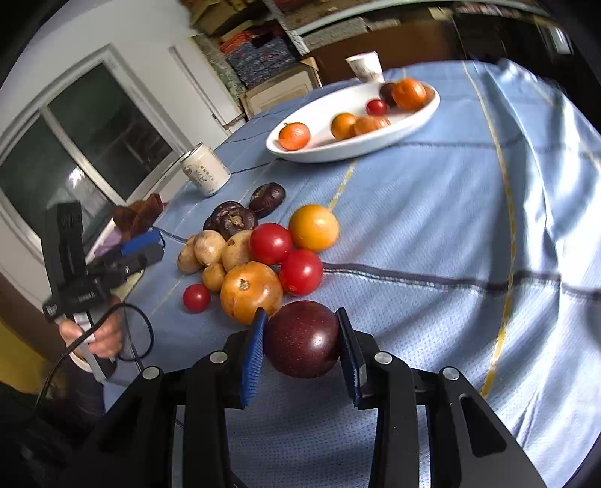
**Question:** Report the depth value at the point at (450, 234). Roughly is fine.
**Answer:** 5 in

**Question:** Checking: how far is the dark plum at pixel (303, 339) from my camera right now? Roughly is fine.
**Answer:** 4 in

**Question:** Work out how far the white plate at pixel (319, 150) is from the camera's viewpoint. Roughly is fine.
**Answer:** 8 in

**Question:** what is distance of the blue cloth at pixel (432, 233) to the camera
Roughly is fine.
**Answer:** 6 in

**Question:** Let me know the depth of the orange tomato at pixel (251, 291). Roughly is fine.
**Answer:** 6 in

